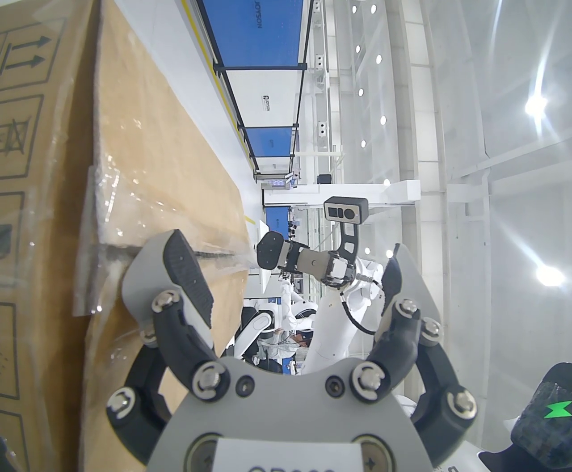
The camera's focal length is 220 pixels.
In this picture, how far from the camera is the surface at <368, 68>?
593.9 cm
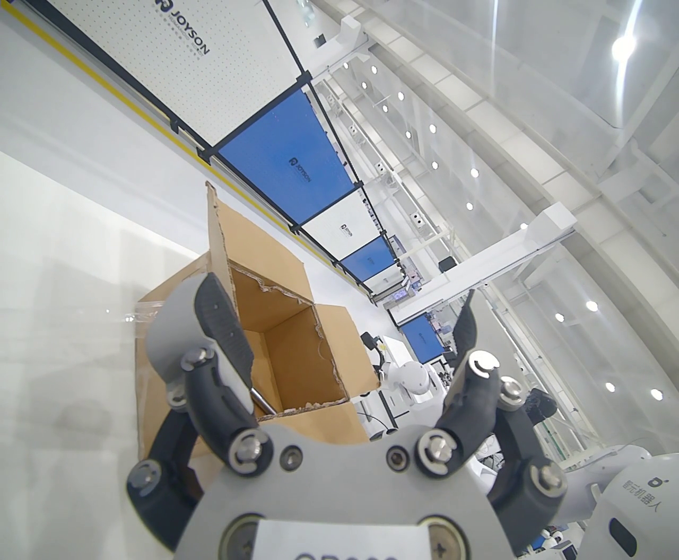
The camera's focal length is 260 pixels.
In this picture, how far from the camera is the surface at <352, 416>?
48.4 cm
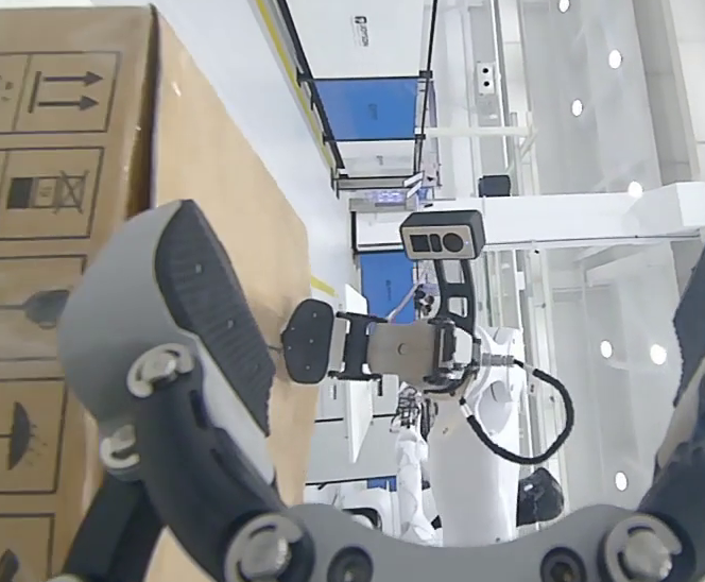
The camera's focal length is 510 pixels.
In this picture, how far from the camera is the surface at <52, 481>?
17.0 cm
